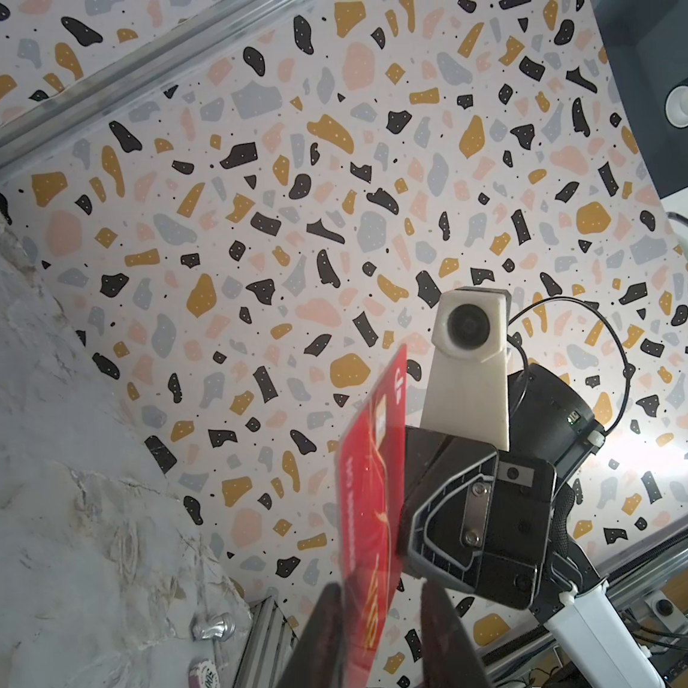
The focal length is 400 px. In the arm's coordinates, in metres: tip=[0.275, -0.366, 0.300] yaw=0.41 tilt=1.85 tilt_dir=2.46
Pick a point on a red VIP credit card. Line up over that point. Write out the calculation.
Red VIP credit card: at (364, 518)
Where the gripper would land: (370, 612)
Gap right in the picture ~ -0.018 m
Gap up in the picture ~ -0.004 m
Picture right, in the arm's axes = (cos(yaw), sin(yaw)) = (cos(0.41), sin(0.41)) = (0.917, 0.399)
Picture up, in the arm's axes = (-sin(yaw), cos(yaw)) = (-0.399, 0.917)
Move = gap right * picture right + gap up * picture up = -0.018 * (0.917, 0.399) + (-0.004) * (-0.399, 0.917) = (-0.015, -0.011) m
Goal = tip + move = (0.275, -0.366) + (-0.015, -0.011) = (0.260, -0.377) m
Distance to move = sqrt((-0.015)**2 + (-0.011)**2) = 0.019 m
Lined up before moving (within 0.02 m)? 0.019 < 0.02, so yes
